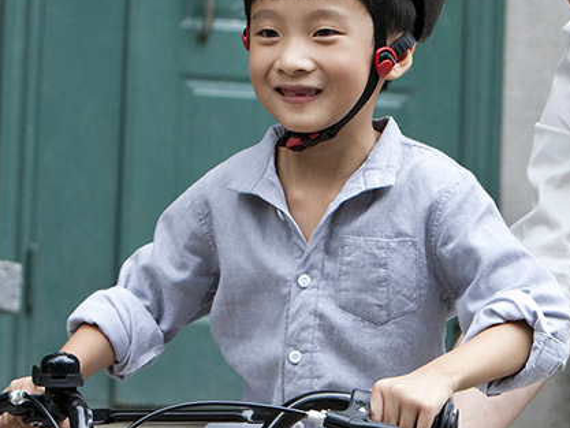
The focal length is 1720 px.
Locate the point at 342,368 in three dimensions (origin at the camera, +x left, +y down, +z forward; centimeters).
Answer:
(-8, 22, 243)

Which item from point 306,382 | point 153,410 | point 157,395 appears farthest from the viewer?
point 157,395

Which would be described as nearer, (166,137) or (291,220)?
(291,220)

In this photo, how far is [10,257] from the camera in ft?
17.8

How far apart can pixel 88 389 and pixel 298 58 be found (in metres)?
3.35

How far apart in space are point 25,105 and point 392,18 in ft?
10.4

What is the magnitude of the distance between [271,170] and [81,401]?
1.83 ft

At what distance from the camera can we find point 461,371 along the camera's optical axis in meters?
2.09

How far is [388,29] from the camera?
245 cm

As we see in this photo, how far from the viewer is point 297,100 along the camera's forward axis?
2372mm

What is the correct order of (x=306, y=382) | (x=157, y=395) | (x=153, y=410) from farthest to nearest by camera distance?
(x=157, y=395), (x=306, y=382), (x=153, y=410)

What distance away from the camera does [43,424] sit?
216cm

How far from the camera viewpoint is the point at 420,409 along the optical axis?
77.4 inches

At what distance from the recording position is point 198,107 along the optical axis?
219 inches

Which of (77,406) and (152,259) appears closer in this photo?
(77,406)

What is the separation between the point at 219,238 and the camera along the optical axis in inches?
99.6

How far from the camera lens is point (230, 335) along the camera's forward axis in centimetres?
254

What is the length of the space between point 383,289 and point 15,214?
3168 millimetres

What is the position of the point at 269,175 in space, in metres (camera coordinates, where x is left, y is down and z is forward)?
(0.02, -0.06, 2.51)

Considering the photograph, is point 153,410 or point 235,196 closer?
point 153,410

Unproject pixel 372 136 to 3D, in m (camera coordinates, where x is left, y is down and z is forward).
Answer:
(-0.13, -0.12, 2.57)

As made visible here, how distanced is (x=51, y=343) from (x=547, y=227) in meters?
2.90

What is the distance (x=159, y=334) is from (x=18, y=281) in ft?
6.17
